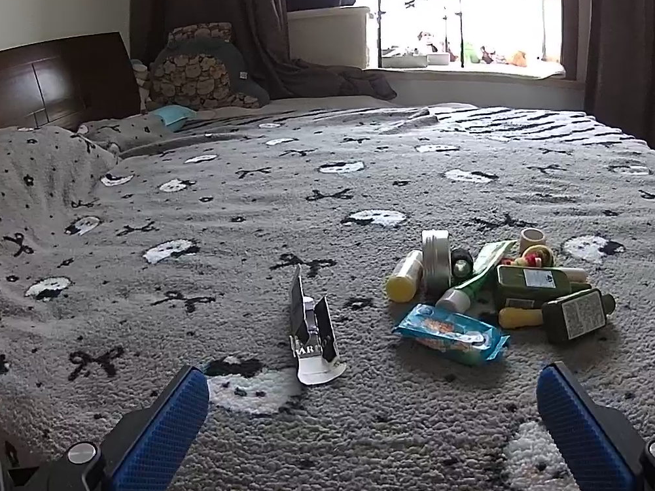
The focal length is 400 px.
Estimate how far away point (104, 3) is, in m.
1.23
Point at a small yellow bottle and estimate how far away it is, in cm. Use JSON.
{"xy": [404, 278], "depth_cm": 40.9}
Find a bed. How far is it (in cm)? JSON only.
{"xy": [506, 422], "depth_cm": 27.1}
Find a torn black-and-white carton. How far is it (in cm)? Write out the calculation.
Pixel: (313, 335)
Opposite edges: (289, 334), (330, 322)
Span in pixels = sqrt((330 - 289)^2 + (334 - 322)^2) = 43 px
Actual span: about 4.0 cm
Depth = focal length * actual span / span in pixels = 400 * 4.0 / 43 = 37.2 cm
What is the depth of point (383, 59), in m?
1.82
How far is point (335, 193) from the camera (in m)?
0.69
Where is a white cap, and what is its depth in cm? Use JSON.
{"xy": [453, 301], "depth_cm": 37.3}
